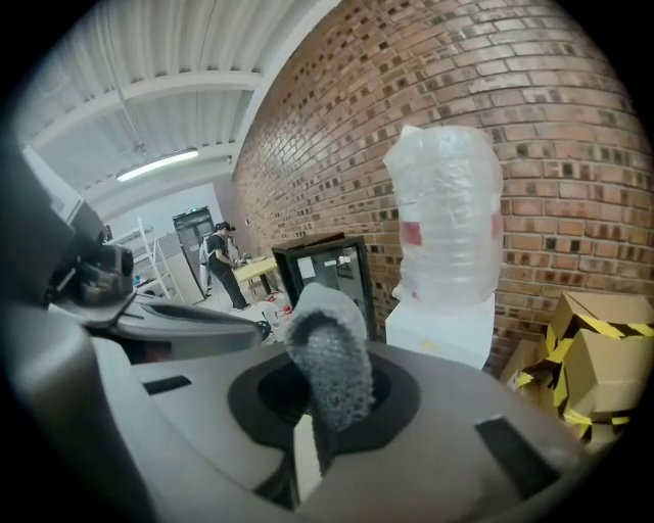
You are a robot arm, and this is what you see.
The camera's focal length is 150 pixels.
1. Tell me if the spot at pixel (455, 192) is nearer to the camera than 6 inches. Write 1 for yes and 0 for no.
0
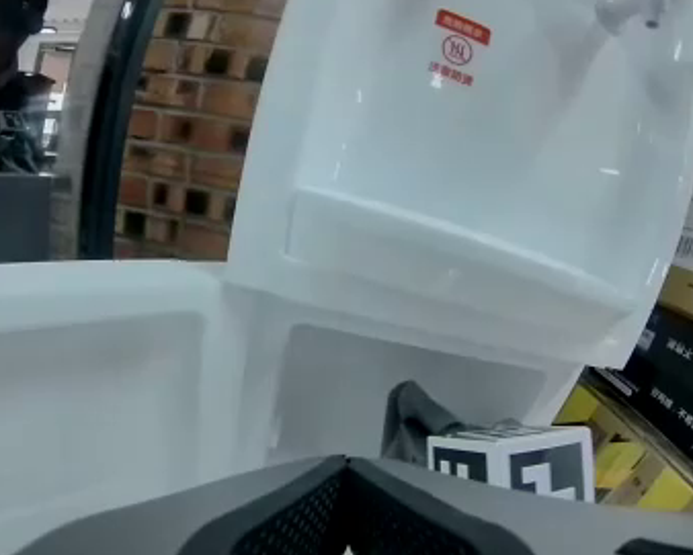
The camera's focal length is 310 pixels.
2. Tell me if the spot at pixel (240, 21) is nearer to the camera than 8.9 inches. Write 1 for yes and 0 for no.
0
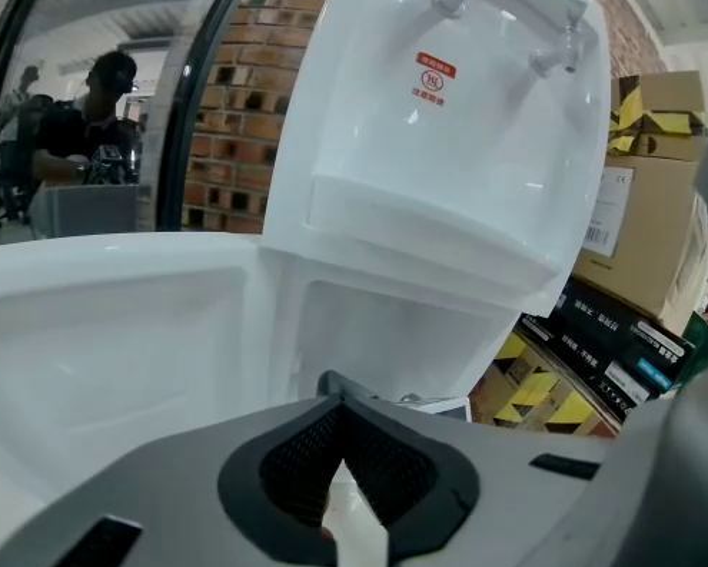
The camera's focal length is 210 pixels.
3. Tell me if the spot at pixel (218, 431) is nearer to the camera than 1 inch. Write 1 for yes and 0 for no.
0
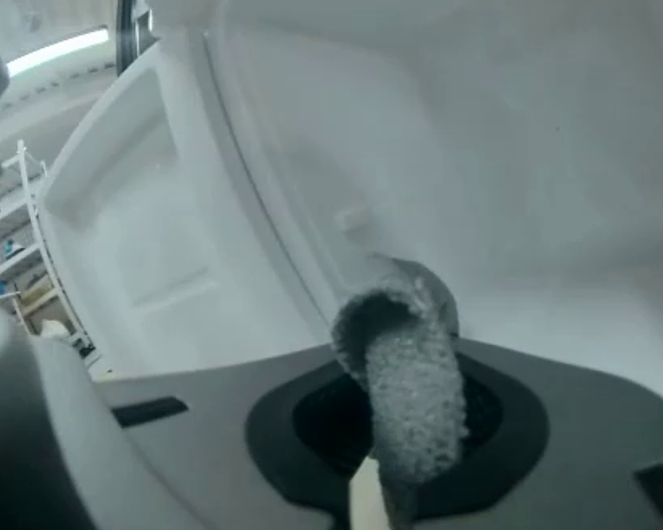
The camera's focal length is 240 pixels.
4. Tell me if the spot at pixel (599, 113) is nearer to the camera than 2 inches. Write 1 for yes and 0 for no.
0
